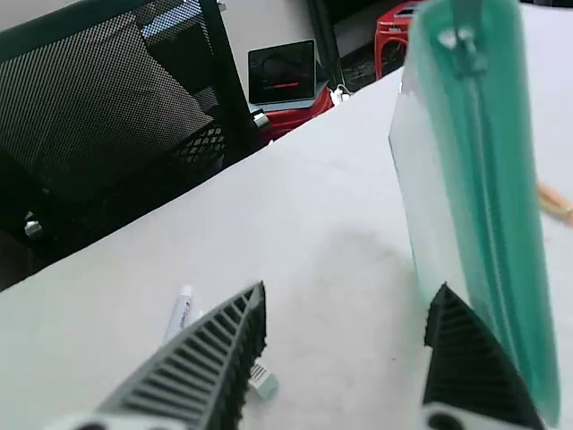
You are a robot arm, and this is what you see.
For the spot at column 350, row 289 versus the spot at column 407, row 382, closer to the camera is the spot at column 407, row 382.
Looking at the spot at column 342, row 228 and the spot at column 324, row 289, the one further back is the spot at column 342, row 228.
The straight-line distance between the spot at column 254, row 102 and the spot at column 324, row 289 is 1233 millimeters.
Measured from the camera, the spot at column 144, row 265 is 416 millimeters away.
